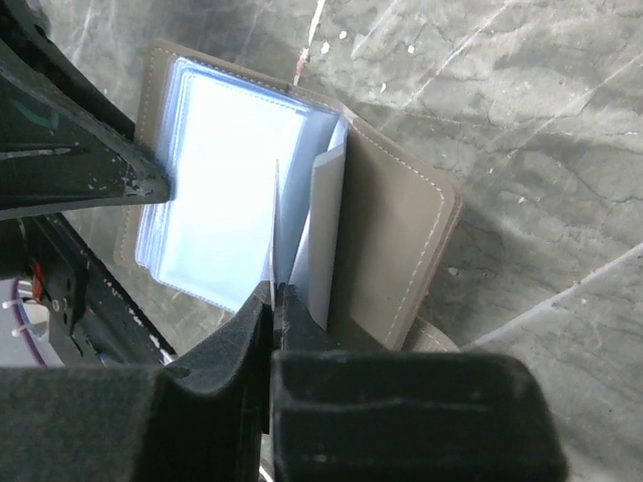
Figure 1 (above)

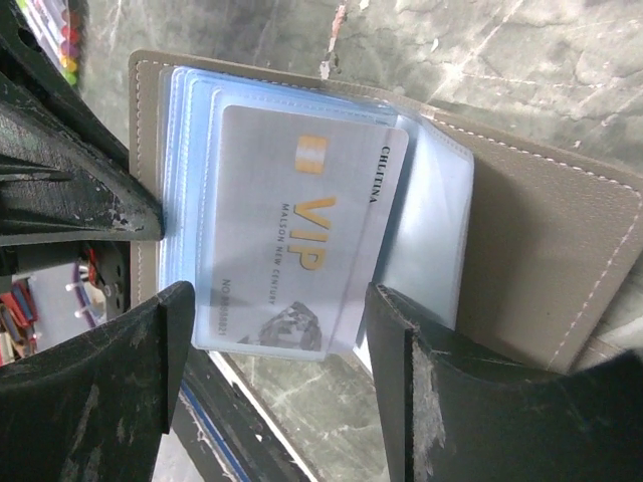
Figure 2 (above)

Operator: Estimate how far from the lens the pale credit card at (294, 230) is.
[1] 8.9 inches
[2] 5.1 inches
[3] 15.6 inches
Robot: 2
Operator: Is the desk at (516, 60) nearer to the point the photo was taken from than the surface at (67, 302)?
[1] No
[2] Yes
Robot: 2
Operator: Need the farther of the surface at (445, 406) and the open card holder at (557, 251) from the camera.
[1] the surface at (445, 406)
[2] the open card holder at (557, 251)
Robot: 2
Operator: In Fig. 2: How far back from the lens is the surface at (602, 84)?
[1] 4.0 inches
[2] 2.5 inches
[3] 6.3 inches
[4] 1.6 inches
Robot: 1
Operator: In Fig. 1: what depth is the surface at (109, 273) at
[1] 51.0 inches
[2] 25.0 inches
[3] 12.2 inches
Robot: 3
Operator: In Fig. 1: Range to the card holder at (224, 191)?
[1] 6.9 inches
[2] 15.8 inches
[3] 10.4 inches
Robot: 1
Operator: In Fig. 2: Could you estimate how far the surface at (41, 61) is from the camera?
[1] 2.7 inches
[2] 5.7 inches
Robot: 2
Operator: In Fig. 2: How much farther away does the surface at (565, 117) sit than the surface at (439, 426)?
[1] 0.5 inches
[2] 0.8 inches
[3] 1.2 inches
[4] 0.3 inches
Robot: 3
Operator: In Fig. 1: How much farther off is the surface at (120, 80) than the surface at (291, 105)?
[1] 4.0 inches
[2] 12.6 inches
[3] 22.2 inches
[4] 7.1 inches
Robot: 1
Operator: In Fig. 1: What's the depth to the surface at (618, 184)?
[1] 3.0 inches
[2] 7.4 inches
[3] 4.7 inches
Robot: 3
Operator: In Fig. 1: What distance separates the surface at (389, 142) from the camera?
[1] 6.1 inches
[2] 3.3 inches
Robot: 1
